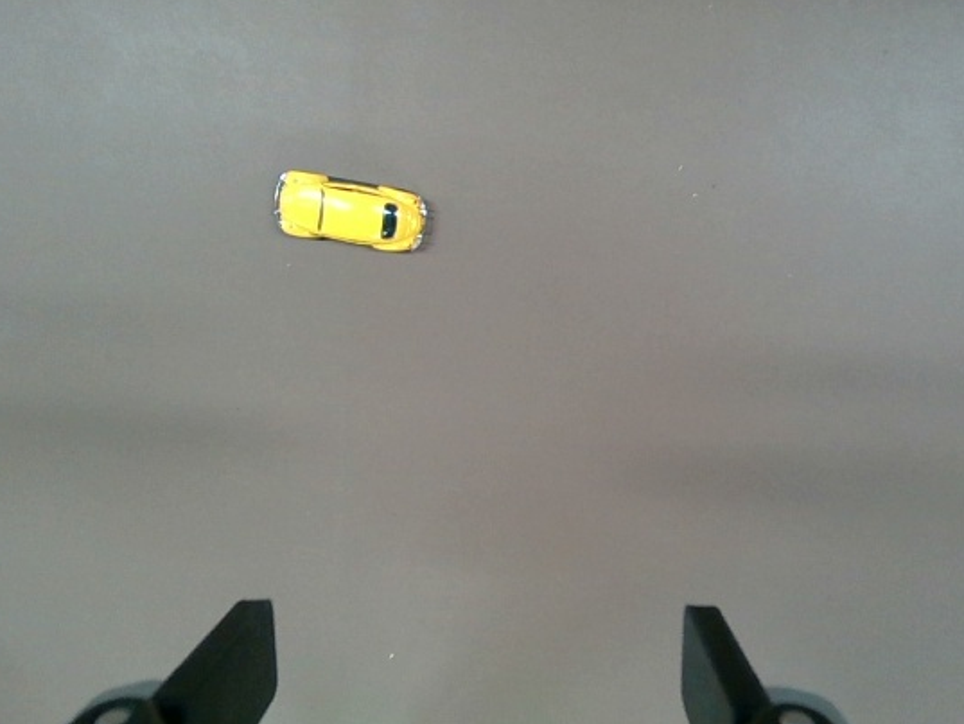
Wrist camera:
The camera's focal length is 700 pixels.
(1) Tell me the distance between the camera and the car.
Solution: ~49.7 cm
(2) Edge to edge, how wide is the car?
Solution: ~4.1 cm
(3) Need the car's length.
Solution: ~11.0 cm
